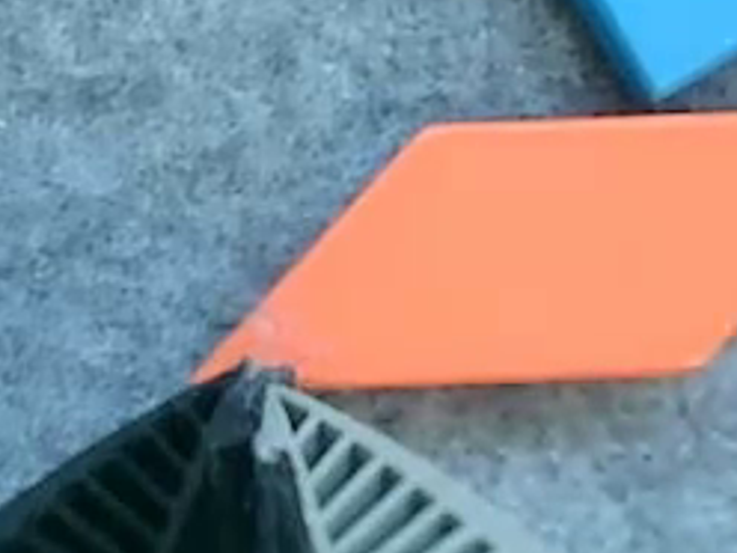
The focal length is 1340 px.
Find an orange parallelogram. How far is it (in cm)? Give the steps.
Pixel: (536, 251)
Endpoints: (550, 119), (560, 378)
Size in pixels = √((560 − 550)² + (378 − 119)²) = 259 px
True size ≈ 2.4 cm
Distance = focal length × true size / size in pixels = 1340 × 2.4 / 259 = 12.4 cm
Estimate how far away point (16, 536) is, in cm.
10.0
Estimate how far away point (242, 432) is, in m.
0.118
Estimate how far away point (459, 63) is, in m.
0.138
